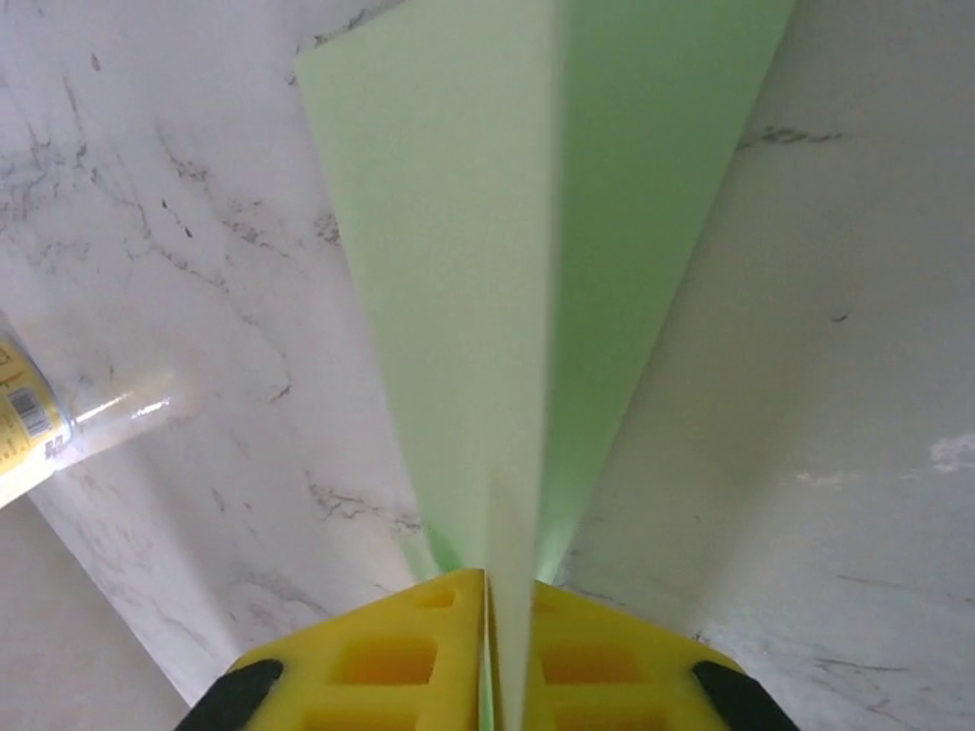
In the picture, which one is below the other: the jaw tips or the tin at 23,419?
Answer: the jaw tips
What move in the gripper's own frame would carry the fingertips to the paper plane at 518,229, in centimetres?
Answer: 0.4 to the right, 5.2 up, 2.6 forward
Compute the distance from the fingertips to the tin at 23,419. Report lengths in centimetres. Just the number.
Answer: 33.4
